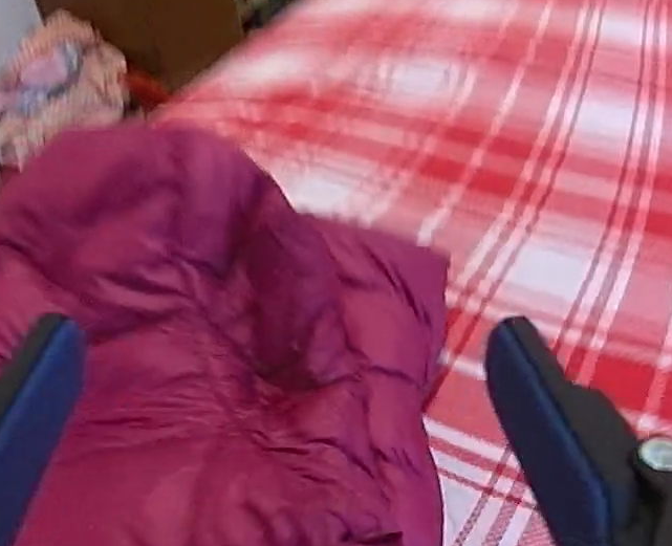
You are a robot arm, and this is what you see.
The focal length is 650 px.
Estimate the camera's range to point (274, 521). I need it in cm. It's about 21 centimeters away.
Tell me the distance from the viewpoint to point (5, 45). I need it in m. Looks like 1.71 meters.
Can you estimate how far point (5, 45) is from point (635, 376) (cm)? Close to 198 centimeters.
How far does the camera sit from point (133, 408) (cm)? It's roughly 25 centimeters from the lens.
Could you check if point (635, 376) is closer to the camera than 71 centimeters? yes
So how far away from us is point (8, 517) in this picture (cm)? 8 centimeters from the camera.
